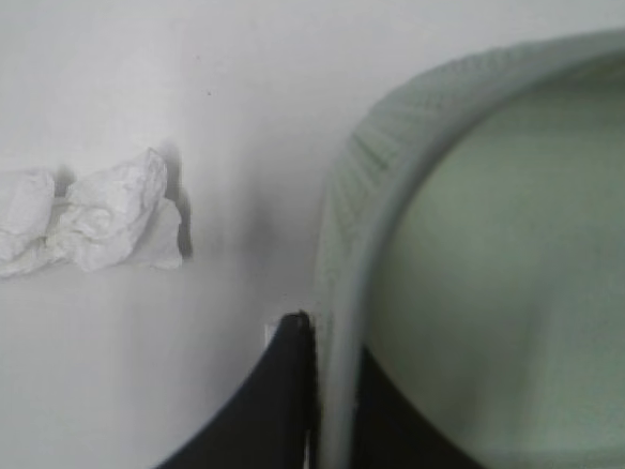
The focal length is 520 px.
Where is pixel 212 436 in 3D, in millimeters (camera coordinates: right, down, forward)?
(-14, 28, 73)

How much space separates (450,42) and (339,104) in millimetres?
52

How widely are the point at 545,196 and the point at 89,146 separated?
162 mm

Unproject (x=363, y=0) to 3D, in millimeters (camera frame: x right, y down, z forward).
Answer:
(20, -93, 207)

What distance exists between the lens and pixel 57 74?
19.3cm

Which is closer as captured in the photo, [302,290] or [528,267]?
[528,267]

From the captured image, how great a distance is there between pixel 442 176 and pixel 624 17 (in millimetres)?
135

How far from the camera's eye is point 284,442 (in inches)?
2.85

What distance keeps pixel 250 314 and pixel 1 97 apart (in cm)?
12.5

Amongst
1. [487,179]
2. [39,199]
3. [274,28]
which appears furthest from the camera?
[274,28]

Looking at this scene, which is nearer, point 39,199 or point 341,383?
point 341,383

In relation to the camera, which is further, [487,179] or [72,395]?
[72,395]

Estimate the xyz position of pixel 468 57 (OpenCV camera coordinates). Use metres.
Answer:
(0.063, -0.072, 0.214)

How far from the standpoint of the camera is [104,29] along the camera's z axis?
7.61 inches

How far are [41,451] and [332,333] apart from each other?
17.2 centimetres

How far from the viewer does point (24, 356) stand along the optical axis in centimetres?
20.8

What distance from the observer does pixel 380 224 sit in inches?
6.21

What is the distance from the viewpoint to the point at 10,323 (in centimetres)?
20.5

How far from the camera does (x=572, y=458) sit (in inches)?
7.33

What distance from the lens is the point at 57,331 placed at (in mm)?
209

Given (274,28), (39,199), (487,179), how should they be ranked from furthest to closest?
(274,28), (39,199), (487,179)

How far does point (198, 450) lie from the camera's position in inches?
2.75

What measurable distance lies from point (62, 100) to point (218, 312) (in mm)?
102
